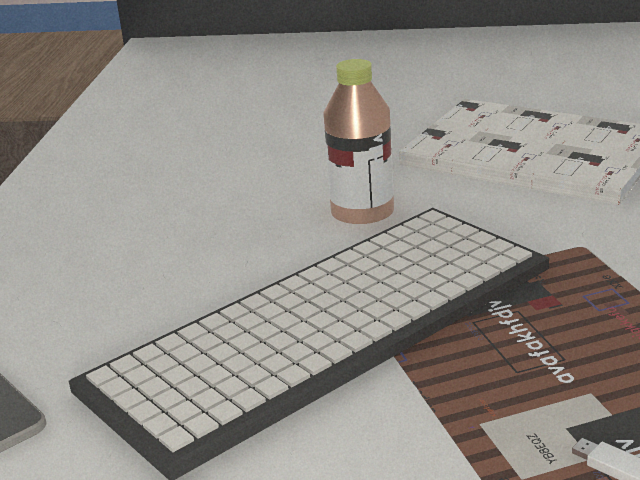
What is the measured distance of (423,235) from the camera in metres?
0.888

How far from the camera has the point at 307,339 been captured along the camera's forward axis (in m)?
0.760

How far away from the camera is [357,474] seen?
657 mm

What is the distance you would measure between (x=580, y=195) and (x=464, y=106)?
21.8 centimetres

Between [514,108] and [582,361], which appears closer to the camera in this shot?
[582,361]

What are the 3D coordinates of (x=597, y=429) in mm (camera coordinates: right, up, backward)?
(176, -120, -677)

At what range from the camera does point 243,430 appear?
686mm

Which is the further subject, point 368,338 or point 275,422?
point 368,338

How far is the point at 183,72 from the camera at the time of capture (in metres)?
1.343

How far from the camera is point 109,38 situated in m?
1.859

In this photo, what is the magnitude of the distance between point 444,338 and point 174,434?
0.216 meters

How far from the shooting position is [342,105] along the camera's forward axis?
90.6 cm

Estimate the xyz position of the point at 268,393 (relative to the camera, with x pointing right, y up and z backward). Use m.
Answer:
(-0.034, -0.102, -0.707)

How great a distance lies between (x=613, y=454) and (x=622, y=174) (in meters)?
0.384

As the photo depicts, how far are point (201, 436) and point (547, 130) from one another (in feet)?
1.781

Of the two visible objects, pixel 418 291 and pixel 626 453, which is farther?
pixel 418 291

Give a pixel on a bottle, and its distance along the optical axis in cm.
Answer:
[358, 147], 91.2 cm

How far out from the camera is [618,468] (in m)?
0.632
